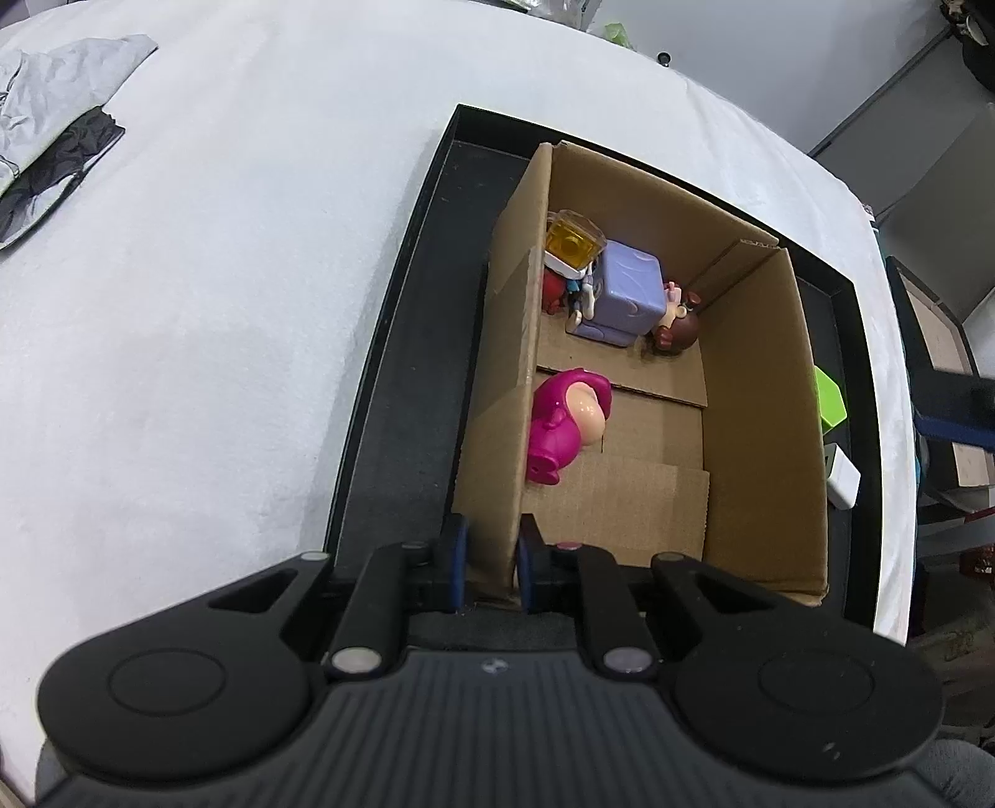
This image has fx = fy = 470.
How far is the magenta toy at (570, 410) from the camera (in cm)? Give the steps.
True size ≈ 5.0 cm
Endpoints: (564, 467), (575, 368)
Size in pixels = √((575 - 564)² + (467 - 368)²) = 100 px
Distance from the camera = focal length · true size / size in pixels = 470 · 5.0 / 100 = 23.5 cm
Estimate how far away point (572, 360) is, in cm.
26.4
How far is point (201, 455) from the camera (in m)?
0.210
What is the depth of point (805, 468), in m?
0.185
